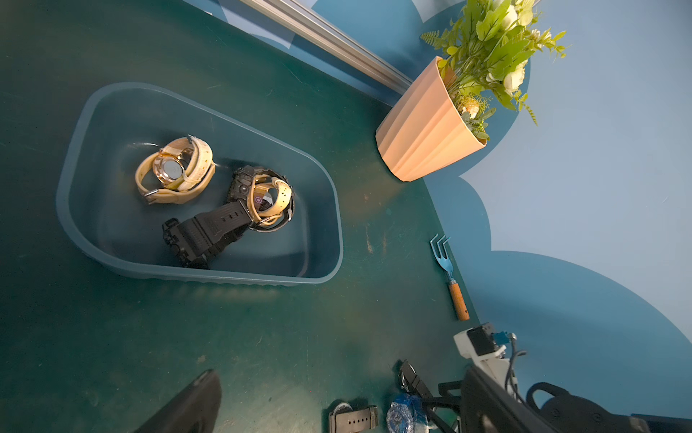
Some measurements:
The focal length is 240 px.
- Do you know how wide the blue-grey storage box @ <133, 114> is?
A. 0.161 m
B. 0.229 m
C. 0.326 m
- A. 0.161 m
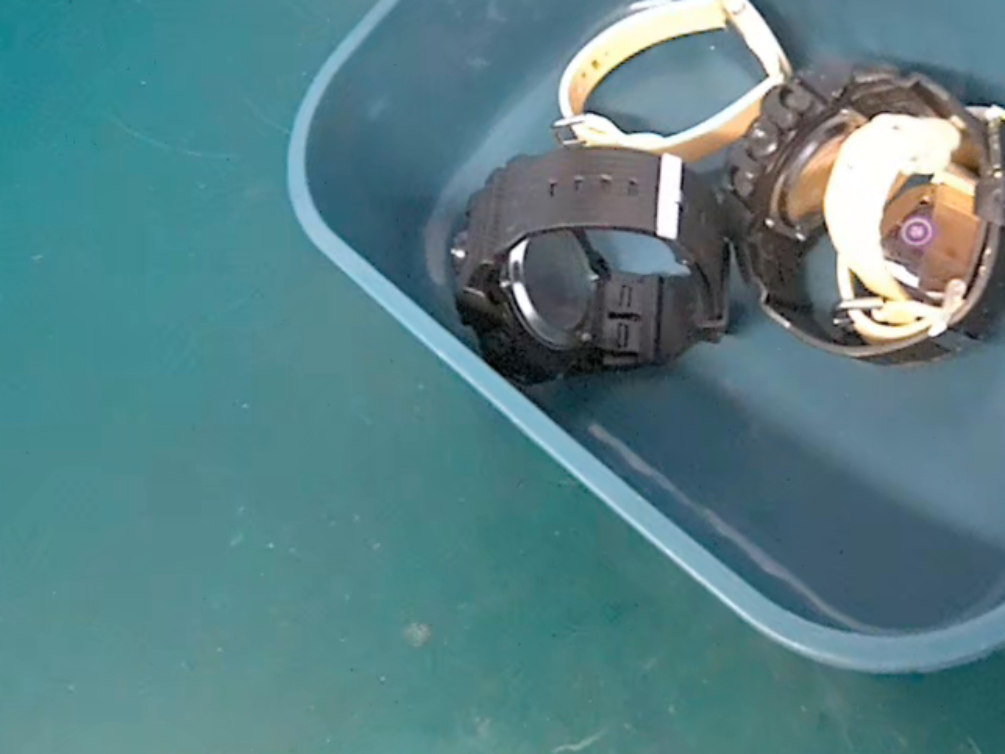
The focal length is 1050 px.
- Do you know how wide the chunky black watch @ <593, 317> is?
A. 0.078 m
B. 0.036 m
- A. 0.078 m
